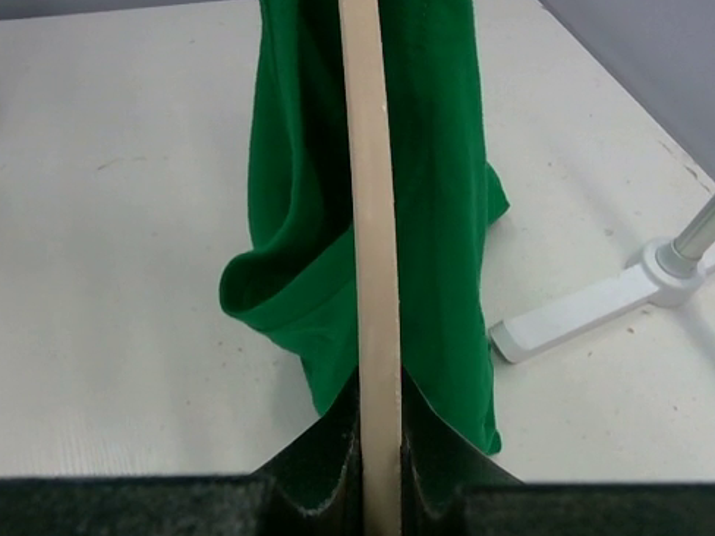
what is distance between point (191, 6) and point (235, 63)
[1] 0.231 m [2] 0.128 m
[2] 0.128 m
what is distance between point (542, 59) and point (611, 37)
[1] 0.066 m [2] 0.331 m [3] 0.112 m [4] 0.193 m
[3] 0.112 m
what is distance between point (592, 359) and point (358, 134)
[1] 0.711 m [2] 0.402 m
[2] 0.402 m
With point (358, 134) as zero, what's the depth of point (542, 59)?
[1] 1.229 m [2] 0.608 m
[2] 0.608 m
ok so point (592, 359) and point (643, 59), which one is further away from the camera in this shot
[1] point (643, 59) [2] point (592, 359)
[1] point (643, 59)
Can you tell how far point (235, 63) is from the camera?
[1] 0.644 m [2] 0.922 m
[1] 0.644 m
